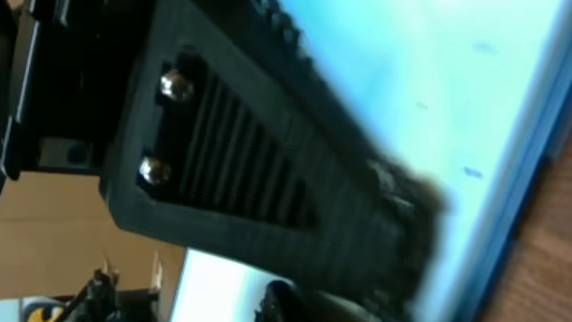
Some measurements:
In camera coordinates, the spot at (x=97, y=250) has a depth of 0.93 m.
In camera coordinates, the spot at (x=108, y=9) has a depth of 0.10 m.
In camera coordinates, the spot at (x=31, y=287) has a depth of 0.87 m.
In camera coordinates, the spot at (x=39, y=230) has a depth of 0.86 m.
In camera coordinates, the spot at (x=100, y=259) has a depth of 0.93 m.
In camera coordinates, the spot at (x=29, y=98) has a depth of 0.11 m.
